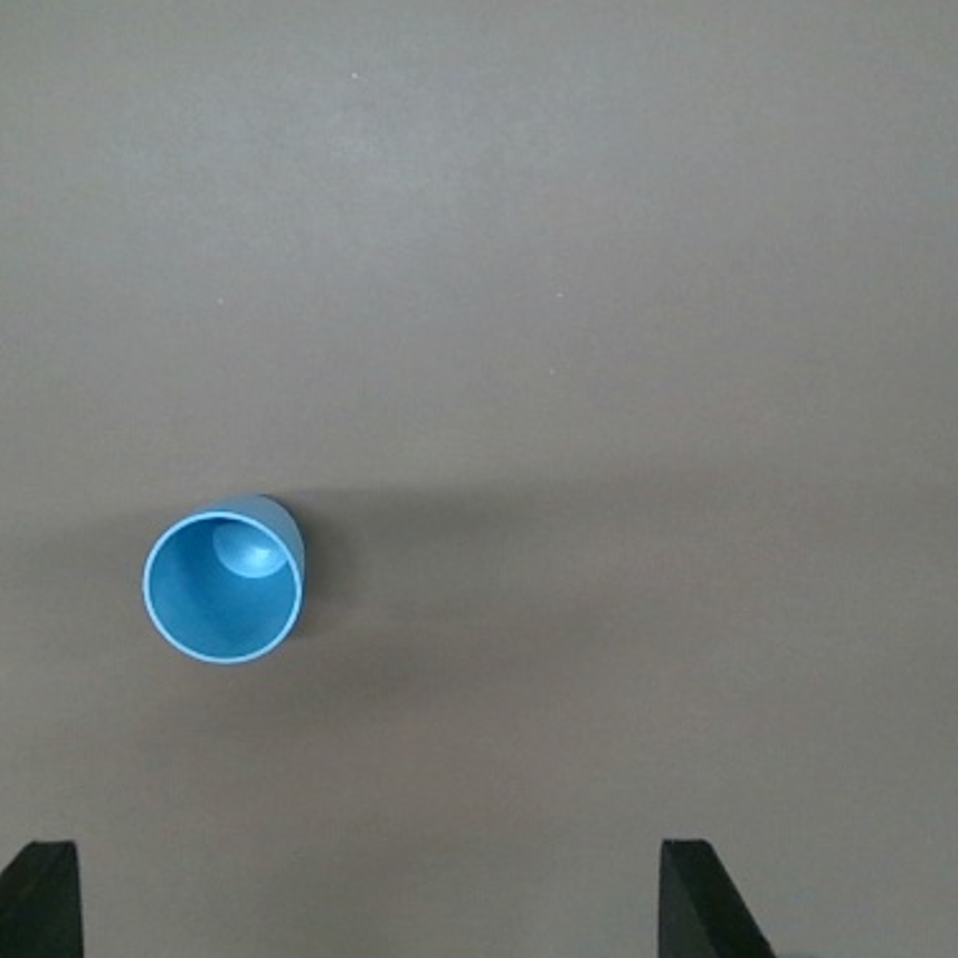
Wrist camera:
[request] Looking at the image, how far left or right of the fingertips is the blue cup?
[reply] left 11.3 centimetres
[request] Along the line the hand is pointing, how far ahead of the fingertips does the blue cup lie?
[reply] 41.9 centimetres
